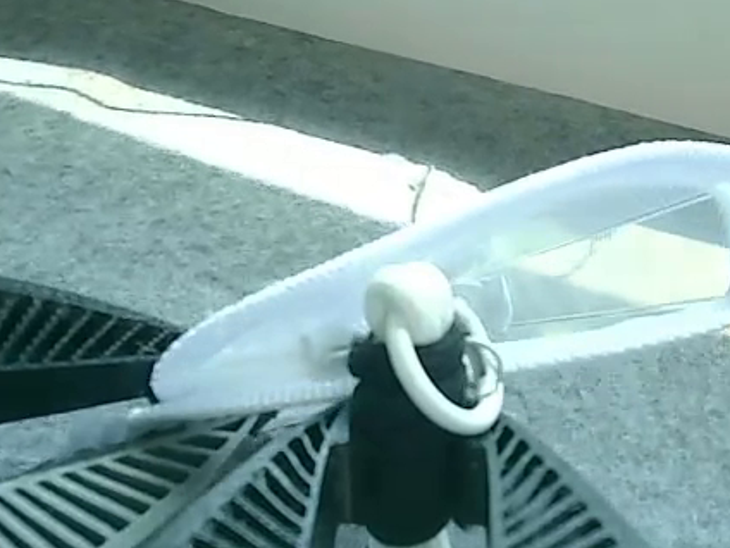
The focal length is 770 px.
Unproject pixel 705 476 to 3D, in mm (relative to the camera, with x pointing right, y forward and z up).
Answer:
(133, 293, -80)

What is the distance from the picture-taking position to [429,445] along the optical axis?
0.366 ft

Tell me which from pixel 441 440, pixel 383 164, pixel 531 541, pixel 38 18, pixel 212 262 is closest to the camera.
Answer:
pixel 531 541

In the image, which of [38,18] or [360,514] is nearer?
[360,514]

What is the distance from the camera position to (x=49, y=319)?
14.3cm

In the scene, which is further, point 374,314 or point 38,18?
point 38,18

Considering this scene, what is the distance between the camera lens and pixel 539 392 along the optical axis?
1.062 feet

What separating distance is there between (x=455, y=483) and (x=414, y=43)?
17.35 inches

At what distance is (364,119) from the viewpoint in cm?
46.7

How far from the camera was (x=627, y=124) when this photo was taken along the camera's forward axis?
46.6 cm

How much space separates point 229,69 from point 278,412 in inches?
15.68

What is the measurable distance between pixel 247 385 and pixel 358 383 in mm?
28

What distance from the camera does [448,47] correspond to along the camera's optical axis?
1.657ft

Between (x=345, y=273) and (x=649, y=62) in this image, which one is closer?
(x=345, y=273)

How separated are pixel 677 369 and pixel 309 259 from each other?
7.06 inches

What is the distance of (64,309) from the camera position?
5.70 inches

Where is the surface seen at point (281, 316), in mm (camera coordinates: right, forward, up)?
(-13, 129, -7)

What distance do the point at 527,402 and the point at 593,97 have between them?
247 millimetres

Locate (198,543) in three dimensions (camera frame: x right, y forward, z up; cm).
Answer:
(-1.9, 9.2, -3.1)

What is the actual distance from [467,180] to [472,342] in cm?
32.1

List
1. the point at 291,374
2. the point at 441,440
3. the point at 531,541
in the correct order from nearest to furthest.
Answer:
the point at 531,541 < the point at 441,440 < the point at 291,374

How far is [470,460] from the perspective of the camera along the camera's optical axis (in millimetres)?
109

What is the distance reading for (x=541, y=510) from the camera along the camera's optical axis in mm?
95
